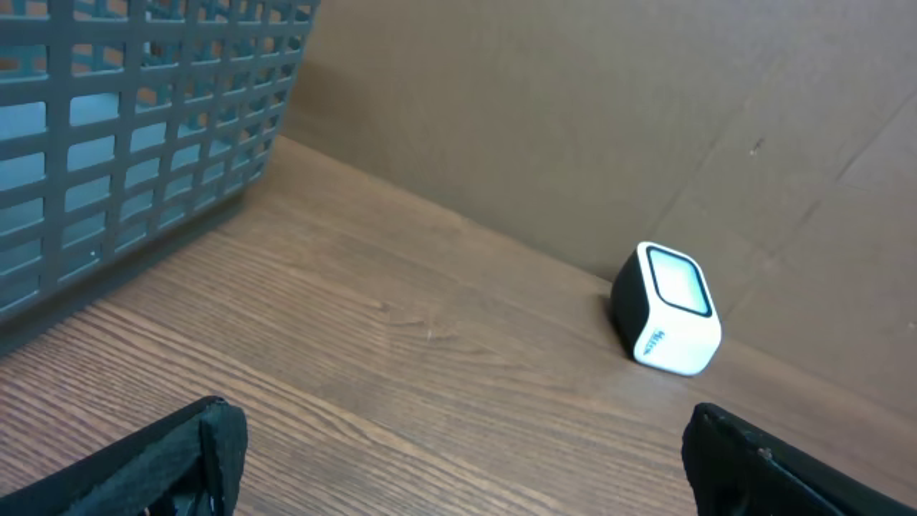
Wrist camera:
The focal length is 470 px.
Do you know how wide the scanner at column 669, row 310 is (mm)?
120 mm.
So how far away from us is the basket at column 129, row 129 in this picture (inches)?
9.2 in.
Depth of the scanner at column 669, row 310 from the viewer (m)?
0.467 m.
